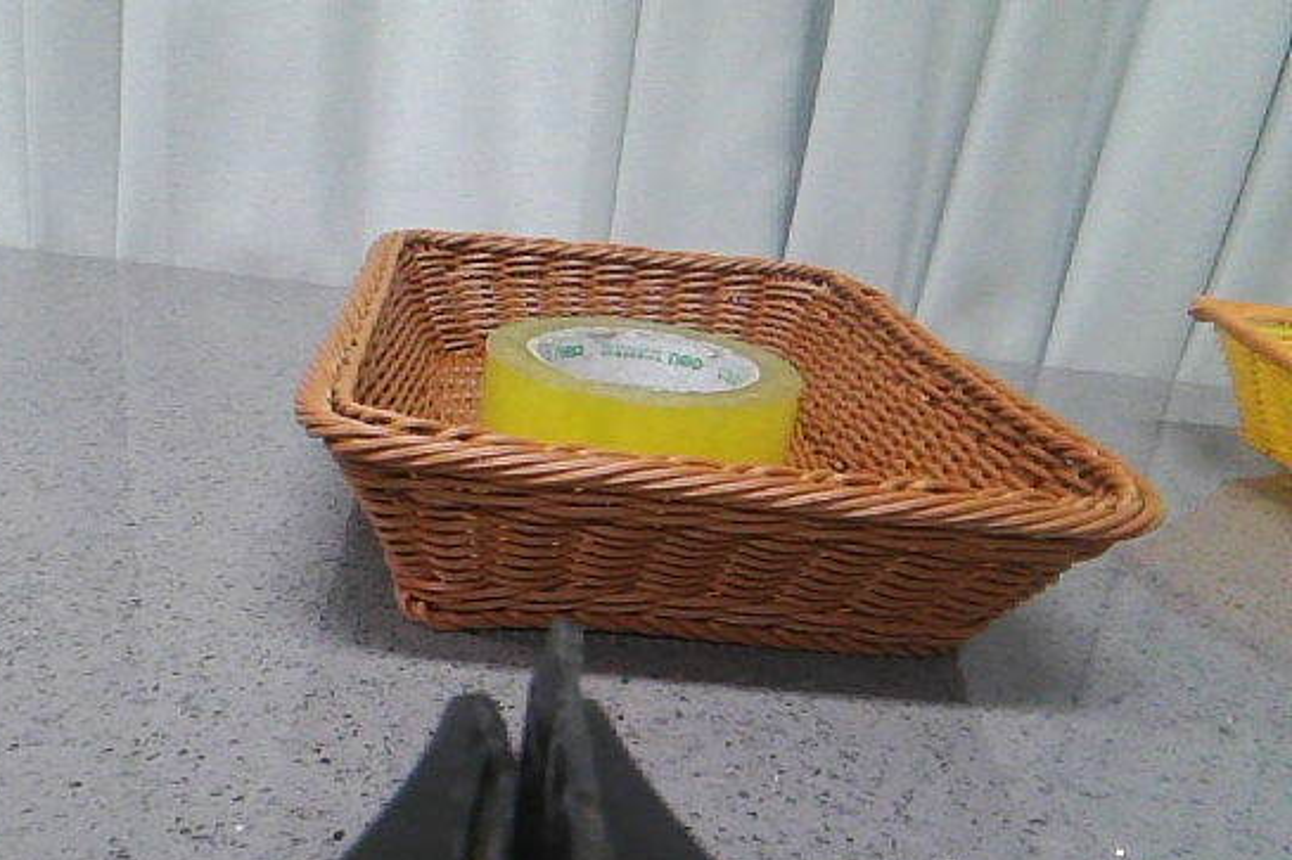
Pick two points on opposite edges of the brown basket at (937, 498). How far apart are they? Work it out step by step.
True size ≈ 23.3 cm
Edge pixels: (303, 419), (1147, 482)
Apparent size = √((1147 − 303)² + (482 − 419)²) = 846 px
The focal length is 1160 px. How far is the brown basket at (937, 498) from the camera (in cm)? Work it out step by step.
Distance from the camera = focal length × true size ÷ apparent size = 1160 × 23.3 ÷ 846 = 31.9 cm
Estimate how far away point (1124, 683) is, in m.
0.36
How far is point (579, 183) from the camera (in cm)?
74.2
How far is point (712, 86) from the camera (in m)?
0.72
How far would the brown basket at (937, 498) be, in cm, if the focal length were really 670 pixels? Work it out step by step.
Distance from the camera = focal length × true size ÷ apparent size = 670 × 23.3 ÷ 846 = 18.5 cm
